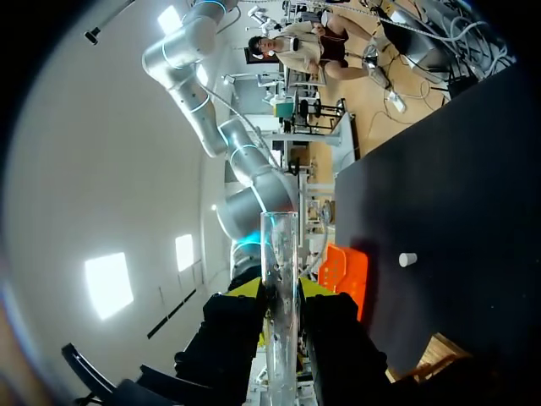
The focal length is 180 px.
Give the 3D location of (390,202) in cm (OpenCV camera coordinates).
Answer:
(21.3, -1.8, 29.6)

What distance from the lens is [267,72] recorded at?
148.01 inches

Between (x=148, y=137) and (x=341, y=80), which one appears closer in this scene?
(x=148, y=137)

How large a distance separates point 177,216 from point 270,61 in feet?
17.986

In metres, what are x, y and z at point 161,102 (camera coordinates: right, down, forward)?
(-1.730, -1.598, 1.828)

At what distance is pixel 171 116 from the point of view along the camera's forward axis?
2194mm

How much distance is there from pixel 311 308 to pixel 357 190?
1.390 ft

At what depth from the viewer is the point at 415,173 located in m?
0.219

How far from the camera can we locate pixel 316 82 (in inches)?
114.88

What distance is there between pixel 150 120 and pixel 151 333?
2833mm

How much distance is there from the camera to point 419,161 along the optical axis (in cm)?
20.5

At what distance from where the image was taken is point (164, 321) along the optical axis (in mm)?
1848

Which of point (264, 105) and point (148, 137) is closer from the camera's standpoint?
point (148, 137)

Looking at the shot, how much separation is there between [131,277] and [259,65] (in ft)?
21.626

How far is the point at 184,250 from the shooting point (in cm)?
286.2

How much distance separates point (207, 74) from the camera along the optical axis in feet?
10.535

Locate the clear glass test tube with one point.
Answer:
(279,254)

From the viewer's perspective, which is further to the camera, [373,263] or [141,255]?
[141,255]
